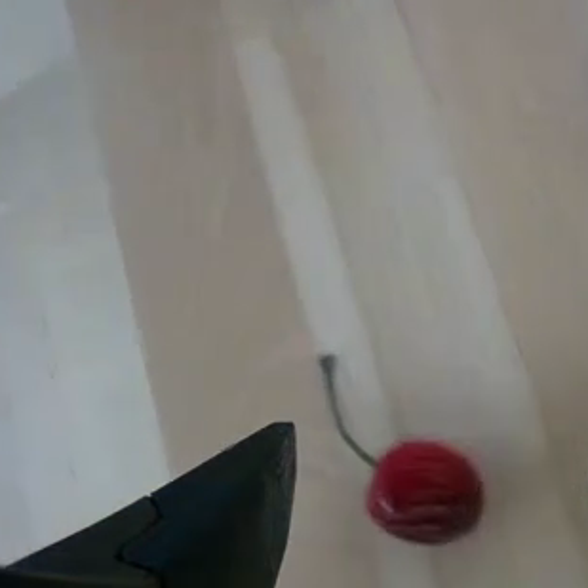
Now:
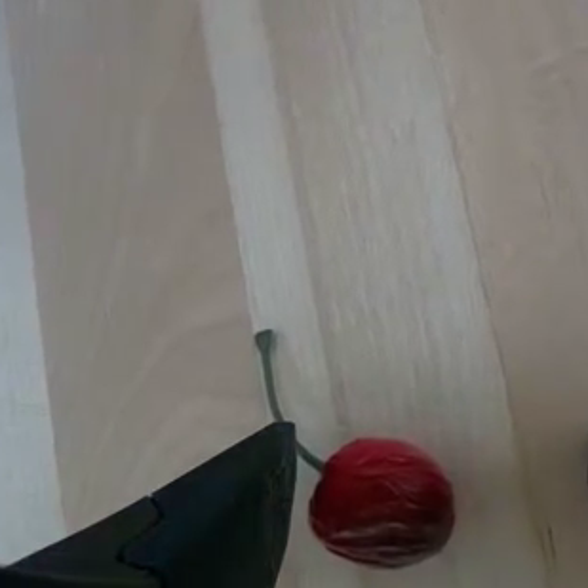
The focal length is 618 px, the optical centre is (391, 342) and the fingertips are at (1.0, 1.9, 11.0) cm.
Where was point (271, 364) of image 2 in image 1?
[333, 381]
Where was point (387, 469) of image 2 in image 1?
[424, 464]
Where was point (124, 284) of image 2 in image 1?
[210, 330]
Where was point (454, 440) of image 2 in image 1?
[488, 437]
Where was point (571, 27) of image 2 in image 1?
[552, 84]
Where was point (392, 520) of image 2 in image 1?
[433, 505]
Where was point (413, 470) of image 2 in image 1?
[444, 465]
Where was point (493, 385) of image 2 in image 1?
[520, 389]
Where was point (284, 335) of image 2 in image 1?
[342, 357]
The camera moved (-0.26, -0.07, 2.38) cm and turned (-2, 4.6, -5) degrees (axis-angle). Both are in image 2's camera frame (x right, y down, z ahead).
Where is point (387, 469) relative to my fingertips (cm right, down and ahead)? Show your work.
In image 1: (424, 464)
Lens distortion: small
Corrected for the turn = (424, 464) rotated by (2, -4.6, 5) degrees = (365, 442)
Disparity in y = 442 - 469 = -27 px
Pixels from centre = 442 - 342 = 100 px
Depth = (focal length · move down - pixels from centre · move ahead) / disparity = (618 · (-0.07) - 100 · 2.38) / (-27) = (-43.26 - 238) / (-27) = -281.26 / (-27) = 10.4 cm
Right of the camera = (x - centre x) · depth / focal length = (387 - 391) · 10.4 / 618 = -0.1 cm
Down from the camera = (y - centre y) · depth / focal length = (469 - 342) · 10.4 / 618 = 2.1 cm
From the fingertips = (right, down, depth) - fingertips = (-0.1, 2.1, 10.4) - (1.0, 1.9, 11.0) = (-1.1, 0.2, -0.6) cm
Would the fingertips close on that exact spot? yes
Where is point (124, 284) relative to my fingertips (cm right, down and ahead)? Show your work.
In image 1: (210, 330)
Lens distortion: small
Corrected for the turn = (210, 330) rotated by (2, -4.6, 5) degrees = (157, 289)
Disparity in x = 157 - 124 = 33 px
Pixels from centre = 157 - 391 = -234 px
Depth = (focal length · move right - pixels from centre · move ahead) / disparity = (618 · (-0.26) - (-234) · 2.38) / 33 = (-160.68 - (-556.92)) / 33 = 396.24 / 33 = 12.0 cm
Right of the camera = (x - centre x) · depth / focal length = (124 - 391) · 12.0 / 618 = -5.2 cm
Down from the camera = (y - centre y) · depth / focal length = (284 - 342) · 12.0 / 618 = -1.1 cm
From the fingertips = (right, down, depth) - fingertips = (-5.2, -1.1, 12.0) - (1.0, 1.9, 11.0) = (-6.2, -3.0, 1.0) cm
Would the fingertips close on that exact spot? no
